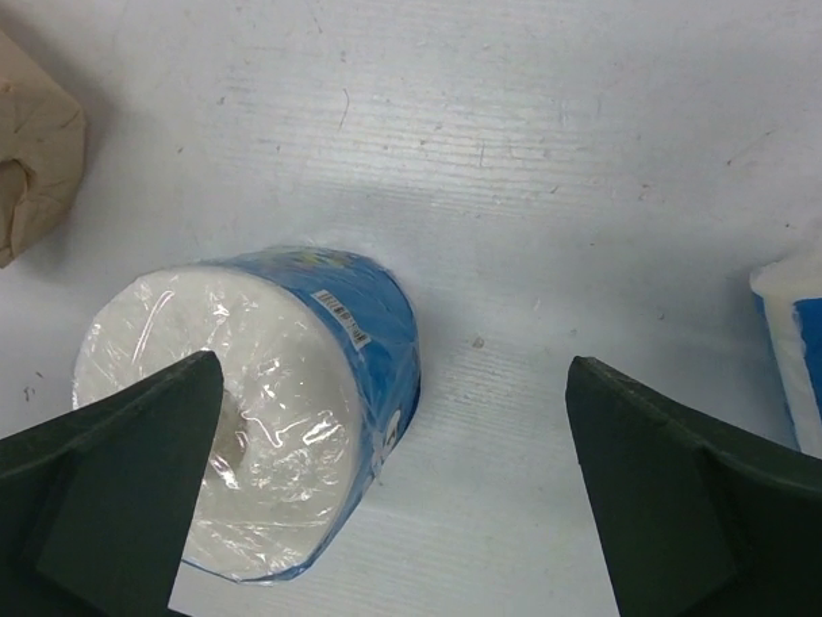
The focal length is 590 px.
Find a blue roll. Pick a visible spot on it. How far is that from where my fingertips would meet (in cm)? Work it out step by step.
Where the fingertips would meet: pixel (392, 363), depth ~ 14.9 cm
Blue roll: pixel (269, 401), depth ~ 18.9 cm
Forward = object depth - fingertip depth = 18.9 - 14.9 = 4.0 cm
Right of the fingertips ~ -4.0 cm
Down from the fingertips ~ 1.7 cm
Total distance = sqrt(forward**2 + right**2 + down**2) = sqrt(4.0**2 + (-4.0)**2 + 1.7**2) = 5.9 cm
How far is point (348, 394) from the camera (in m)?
0.19
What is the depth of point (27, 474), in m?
0.07
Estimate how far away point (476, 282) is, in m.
0.27
